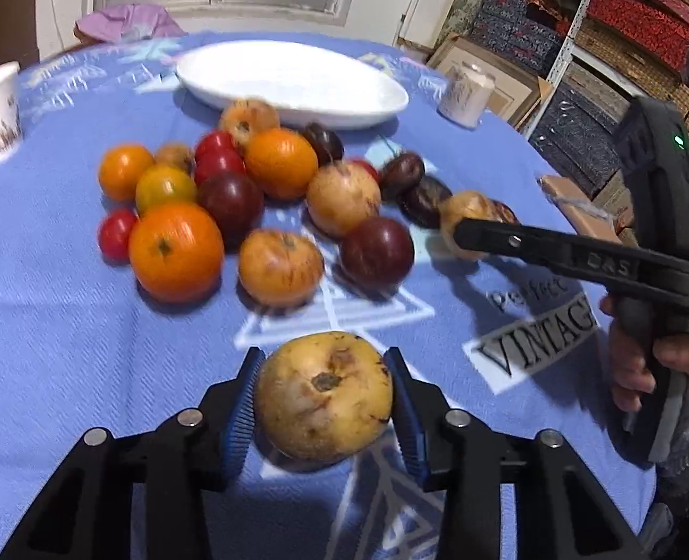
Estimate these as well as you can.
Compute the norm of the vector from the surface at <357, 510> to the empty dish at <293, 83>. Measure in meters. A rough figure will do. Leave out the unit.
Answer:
0.41
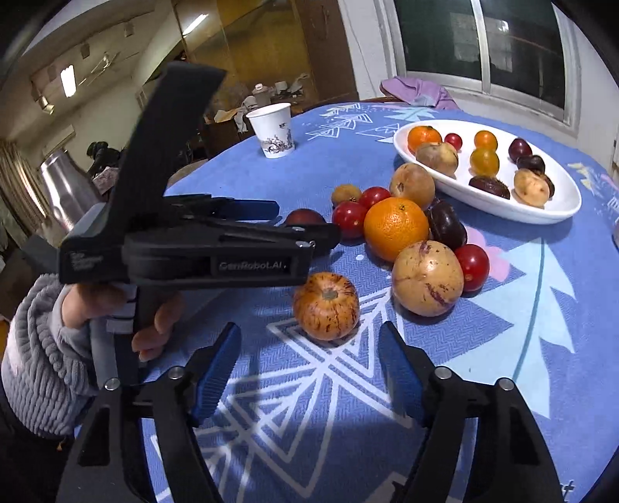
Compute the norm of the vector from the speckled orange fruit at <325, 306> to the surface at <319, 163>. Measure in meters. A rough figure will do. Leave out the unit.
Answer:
0.25
